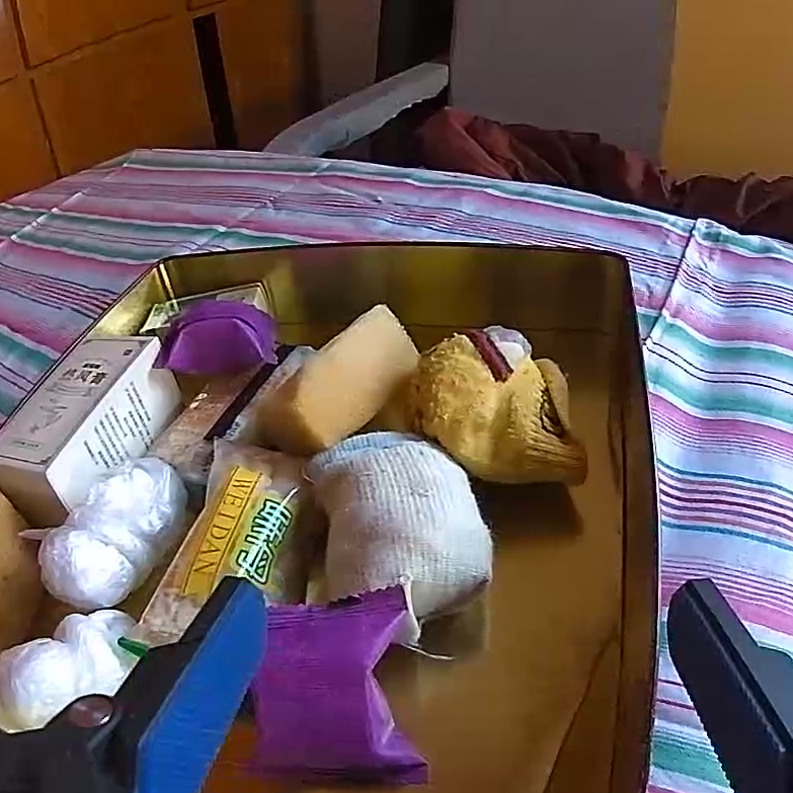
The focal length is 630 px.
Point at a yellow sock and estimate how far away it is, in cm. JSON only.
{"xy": [499, 406], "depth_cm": 22.9}
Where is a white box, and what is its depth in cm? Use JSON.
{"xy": [84, 416], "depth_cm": 22.5}
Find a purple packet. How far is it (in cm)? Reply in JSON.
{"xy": [327, 690], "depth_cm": 15.2}
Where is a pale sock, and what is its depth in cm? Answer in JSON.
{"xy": [398, 528], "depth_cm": 18.5}
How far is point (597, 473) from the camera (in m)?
0.255
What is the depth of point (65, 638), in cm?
16.4
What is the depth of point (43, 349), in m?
0.366
